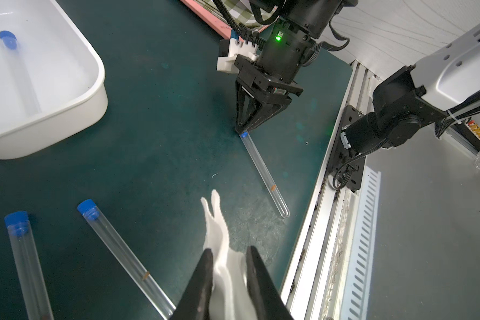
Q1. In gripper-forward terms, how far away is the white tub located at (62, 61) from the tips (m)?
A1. 0.243 metres

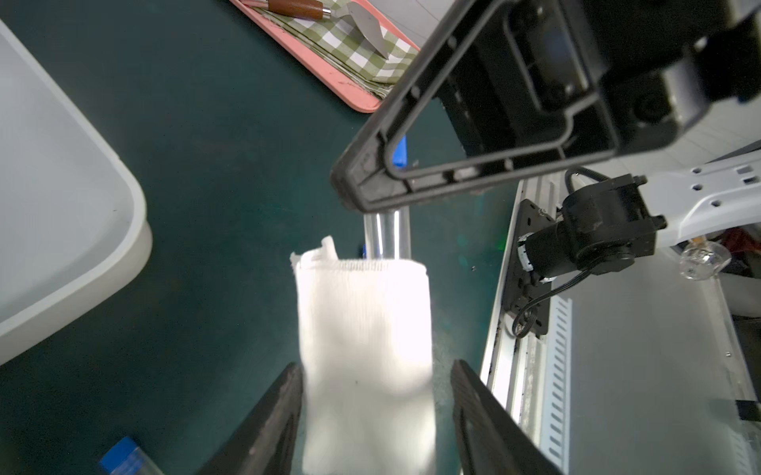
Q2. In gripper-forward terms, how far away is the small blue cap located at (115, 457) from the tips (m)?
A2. 0.027 metres

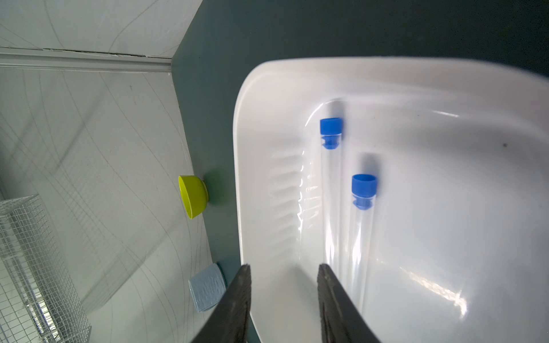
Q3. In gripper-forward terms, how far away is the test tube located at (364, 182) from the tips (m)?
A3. 0.048 metres

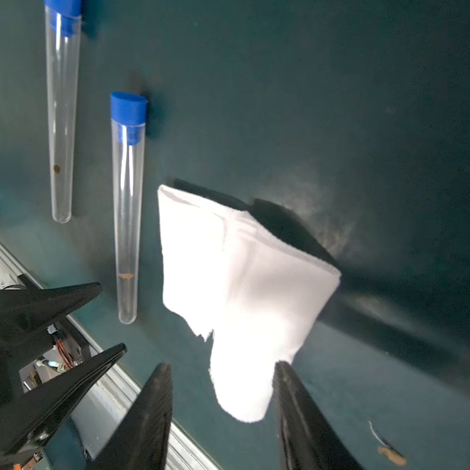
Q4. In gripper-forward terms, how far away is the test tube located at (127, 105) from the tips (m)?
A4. 0.069 metres

